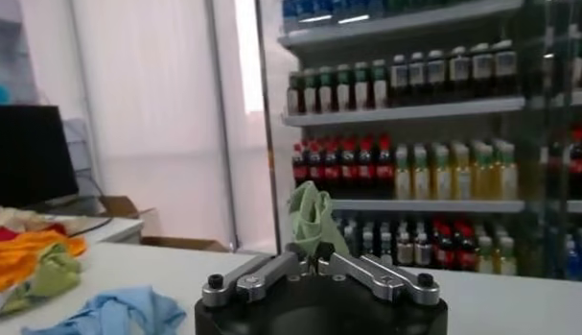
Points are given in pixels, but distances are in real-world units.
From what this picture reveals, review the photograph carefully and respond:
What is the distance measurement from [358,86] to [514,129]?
617mm

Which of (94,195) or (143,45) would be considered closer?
(143,45)

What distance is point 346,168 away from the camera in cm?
130.3

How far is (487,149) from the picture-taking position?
114.0cm

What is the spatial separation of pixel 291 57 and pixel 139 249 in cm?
126.4

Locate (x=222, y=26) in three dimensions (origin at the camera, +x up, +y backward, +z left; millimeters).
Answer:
(900, -2021, 436)

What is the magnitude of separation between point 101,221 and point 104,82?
173.1 cm

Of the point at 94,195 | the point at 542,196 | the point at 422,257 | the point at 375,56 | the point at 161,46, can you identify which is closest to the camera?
the point at 542,196

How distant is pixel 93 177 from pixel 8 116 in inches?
69.51

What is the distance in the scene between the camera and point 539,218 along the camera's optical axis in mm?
1033

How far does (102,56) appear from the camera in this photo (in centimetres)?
236.6

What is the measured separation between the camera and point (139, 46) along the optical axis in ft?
7.333

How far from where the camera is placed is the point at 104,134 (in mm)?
2514

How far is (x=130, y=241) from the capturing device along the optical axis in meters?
1.029

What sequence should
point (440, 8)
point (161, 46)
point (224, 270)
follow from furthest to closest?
point (161, 46), point (440, 8), point (224, 270)

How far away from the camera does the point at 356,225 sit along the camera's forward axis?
4.611 feet

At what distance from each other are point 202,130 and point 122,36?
914 millimetres

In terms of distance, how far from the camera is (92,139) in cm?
257.2

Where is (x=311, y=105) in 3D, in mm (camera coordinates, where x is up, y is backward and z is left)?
(262, -1338, -85)

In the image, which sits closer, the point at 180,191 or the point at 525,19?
the point at 525,19

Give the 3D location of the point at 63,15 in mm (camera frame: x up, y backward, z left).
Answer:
(1164, -2418, 1750)

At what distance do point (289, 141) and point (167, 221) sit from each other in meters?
1.320

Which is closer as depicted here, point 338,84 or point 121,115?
point 338,84
